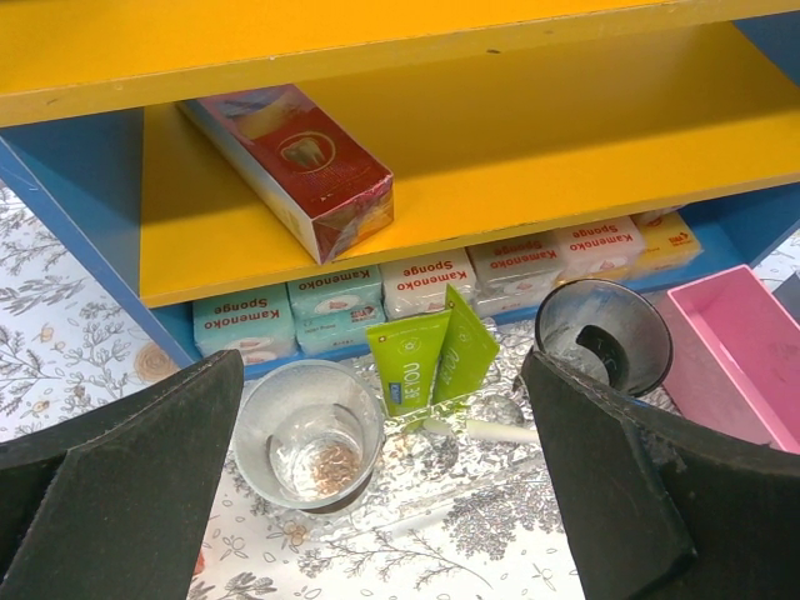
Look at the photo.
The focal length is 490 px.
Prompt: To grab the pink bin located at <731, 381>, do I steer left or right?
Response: right

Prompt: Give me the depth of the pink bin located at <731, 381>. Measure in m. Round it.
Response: 0.33 metres

